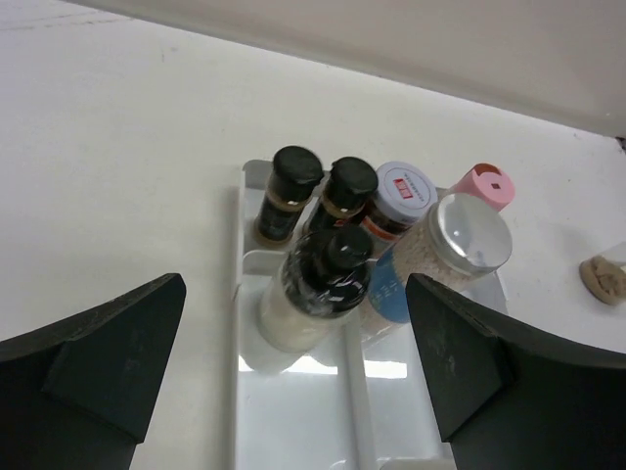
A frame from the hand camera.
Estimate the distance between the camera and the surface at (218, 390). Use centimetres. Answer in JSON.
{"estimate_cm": 29.7}
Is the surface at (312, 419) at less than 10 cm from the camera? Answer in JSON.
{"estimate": false}
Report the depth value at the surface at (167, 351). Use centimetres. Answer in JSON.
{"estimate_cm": 13.6}
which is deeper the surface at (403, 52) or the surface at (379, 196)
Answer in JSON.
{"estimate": "surface at (403, 52)"}
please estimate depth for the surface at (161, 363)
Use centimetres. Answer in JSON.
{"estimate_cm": 13.0}
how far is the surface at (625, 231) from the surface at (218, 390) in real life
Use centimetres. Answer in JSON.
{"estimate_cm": 62.5}
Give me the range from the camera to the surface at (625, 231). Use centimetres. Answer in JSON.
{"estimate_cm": 56.7}
